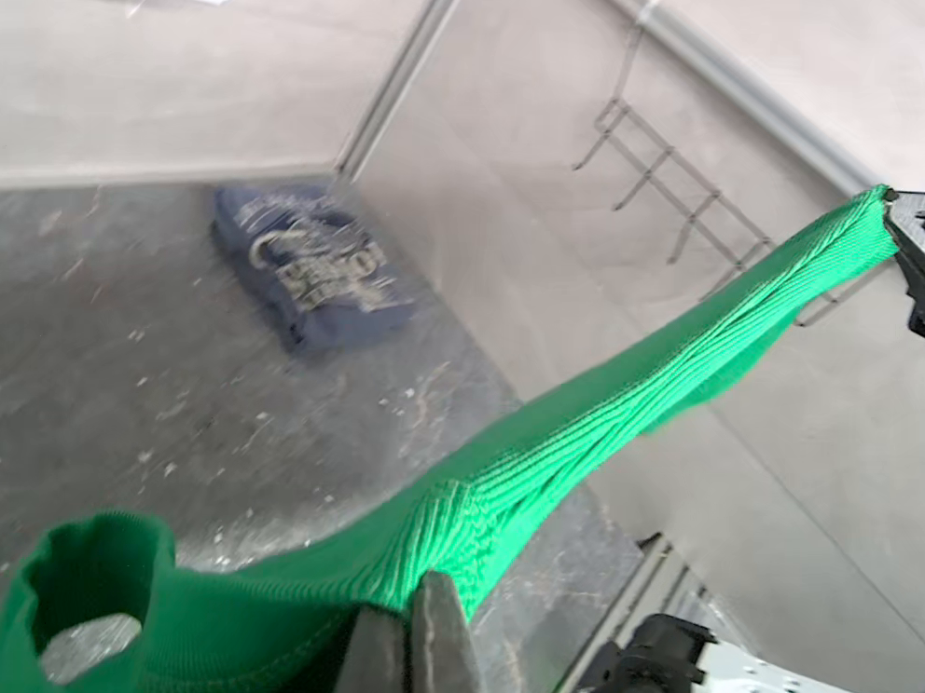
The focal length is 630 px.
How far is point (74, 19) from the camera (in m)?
0.635
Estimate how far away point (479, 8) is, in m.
0.928
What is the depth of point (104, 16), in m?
0.652
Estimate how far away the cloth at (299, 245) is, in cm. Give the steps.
Real size ≈ 23.3 cm
Opposite edges: (265, 188), (358, 344)
Size in the image = √((358 - 265)² + (344 - 188)²) = 182 px
Depth = focal length × real size / size in the image = 630 × 23.3 / 182 = 80.7 cm
